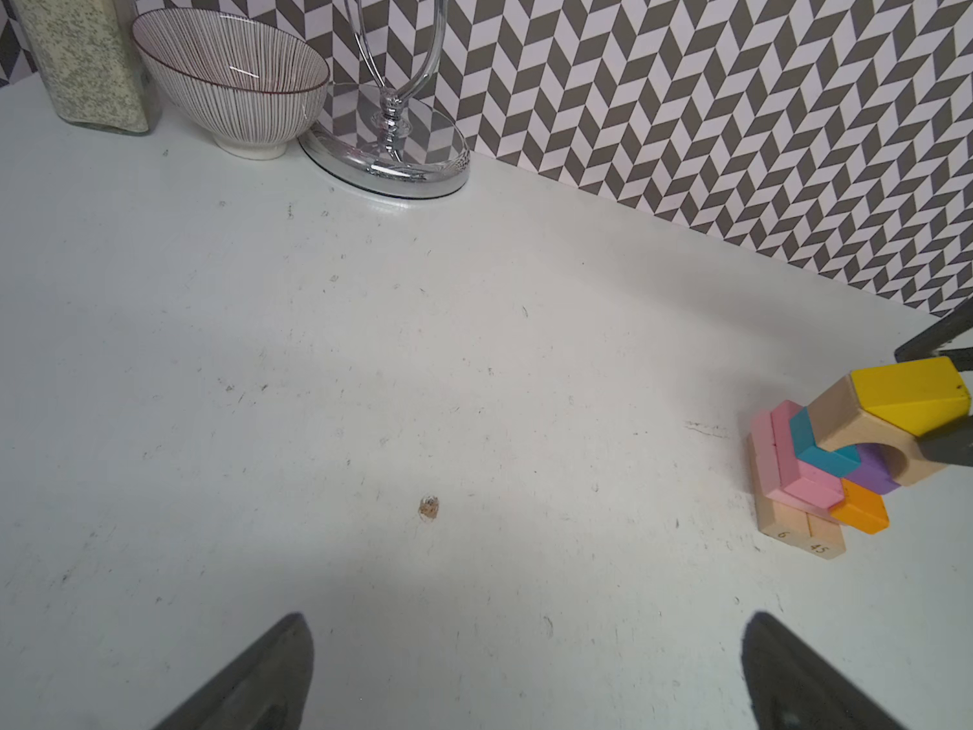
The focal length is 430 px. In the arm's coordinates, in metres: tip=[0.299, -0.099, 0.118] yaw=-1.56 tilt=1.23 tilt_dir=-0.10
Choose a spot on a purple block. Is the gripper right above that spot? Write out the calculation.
Purple block: pixel (873, 476)
Spot straight below the gripper: (434, 714)
Gap right in the image: about 0.230 m
Gap up in the image: about 0.107 m
Image right, in the arm's axes = (cos(yaw), sin(yaw)) = (cos(-1.56), sin(-1.56)) = (0.011, -1.000)
Image up, in the arm's axes = (-sin(yaw), cos(yaw)) = (1.000, 0.011)
Move = gap right * image right + gap up * image up = 0.230 * (0.011, -1.000) + 0.107 * (1.000, 0.011) = (0.110, -0.229) m
Target = tip + move = (0.299, -0.099) + (0.110, -0.229) = (0.409, -0.328) m
Length of the move = sqrt(0.110^2 + (-0.229)^2) = 0.254 m
Lined up (within 0.02 m)? 0.254 >= 0.02, so no
